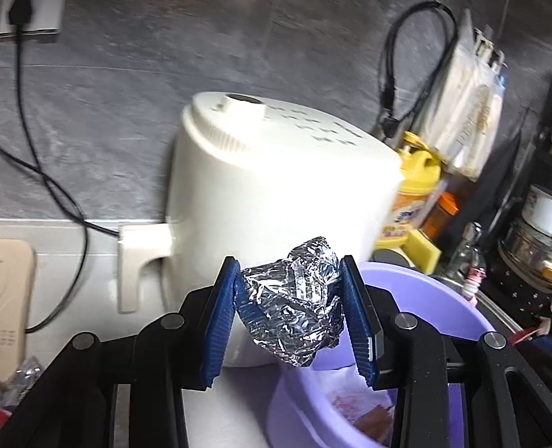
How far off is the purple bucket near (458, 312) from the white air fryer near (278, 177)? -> 22 cm.
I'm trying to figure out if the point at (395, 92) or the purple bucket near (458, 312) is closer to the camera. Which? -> The purple bucket near (458, 312).
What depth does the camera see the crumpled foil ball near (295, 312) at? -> 11 cm.
